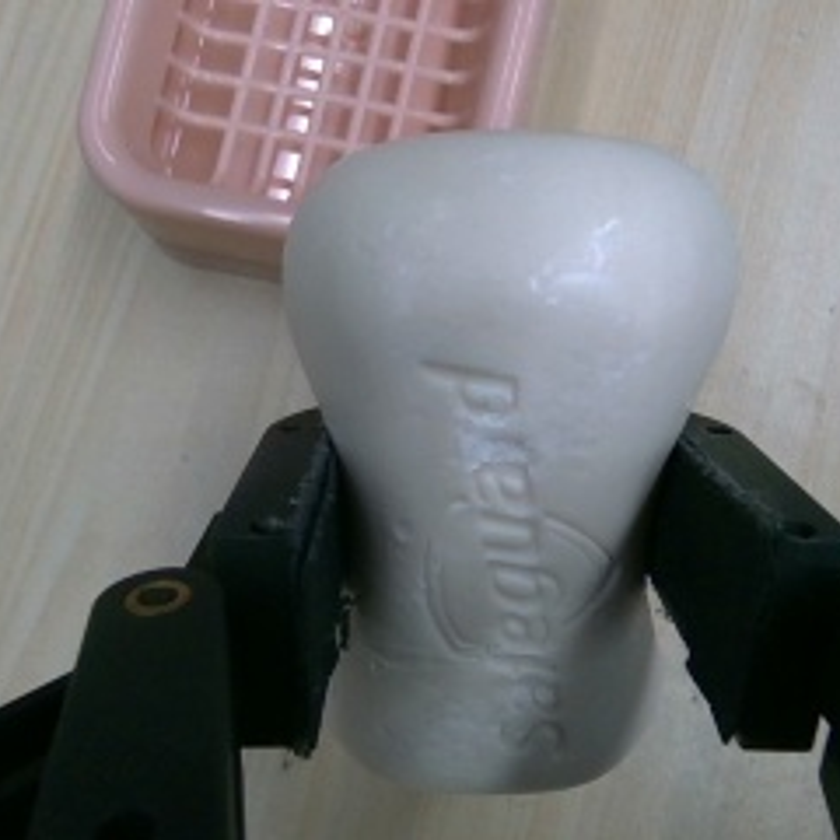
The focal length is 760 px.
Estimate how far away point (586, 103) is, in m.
0.178
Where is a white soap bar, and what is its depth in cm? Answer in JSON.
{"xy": [509, 281], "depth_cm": 7.3}
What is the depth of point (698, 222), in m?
0.078
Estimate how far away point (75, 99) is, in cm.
18.4
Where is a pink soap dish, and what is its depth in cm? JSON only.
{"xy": [243, 89], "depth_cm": 16.6}
